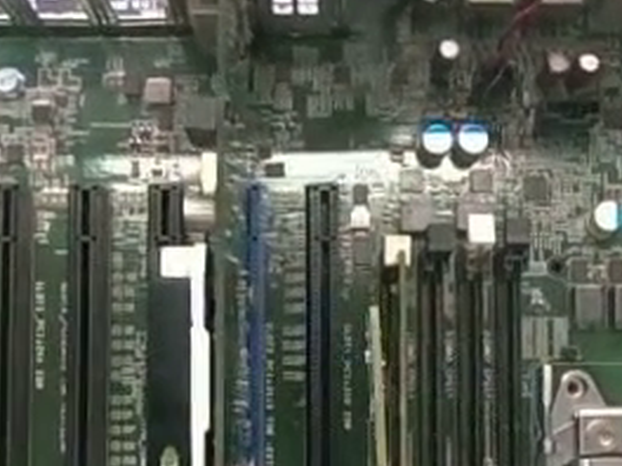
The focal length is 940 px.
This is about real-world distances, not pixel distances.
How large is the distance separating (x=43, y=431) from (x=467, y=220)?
0.400 feet

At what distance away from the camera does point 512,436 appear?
0.239 metres

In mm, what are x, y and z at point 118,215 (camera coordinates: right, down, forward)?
(-51, -4, 251)

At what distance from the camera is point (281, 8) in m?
0.243

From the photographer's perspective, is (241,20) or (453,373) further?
(453,373)

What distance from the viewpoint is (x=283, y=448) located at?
241 millimetres

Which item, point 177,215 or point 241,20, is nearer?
point 241,20

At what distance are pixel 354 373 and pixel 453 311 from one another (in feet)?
0.101

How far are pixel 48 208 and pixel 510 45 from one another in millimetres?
130

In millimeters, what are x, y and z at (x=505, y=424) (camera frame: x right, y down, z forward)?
(51, 50, 240)

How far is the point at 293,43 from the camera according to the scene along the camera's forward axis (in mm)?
260

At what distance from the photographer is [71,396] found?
0.241 m

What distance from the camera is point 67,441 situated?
0.784 ft

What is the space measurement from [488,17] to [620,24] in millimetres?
35

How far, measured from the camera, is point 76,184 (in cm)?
24.3

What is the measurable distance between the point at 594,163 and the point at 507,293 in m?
0.044

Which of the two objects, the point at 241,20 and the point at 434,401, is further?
the point at 434,401

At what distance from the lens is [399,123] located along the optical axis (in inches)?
10.08

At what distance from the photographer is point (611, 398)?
0.242 metres

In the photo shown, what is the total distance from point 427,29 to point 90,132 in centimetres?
9.5

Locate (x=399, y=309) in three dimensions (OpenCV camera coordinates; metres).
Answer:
(0.023, 0.020, 0.240)
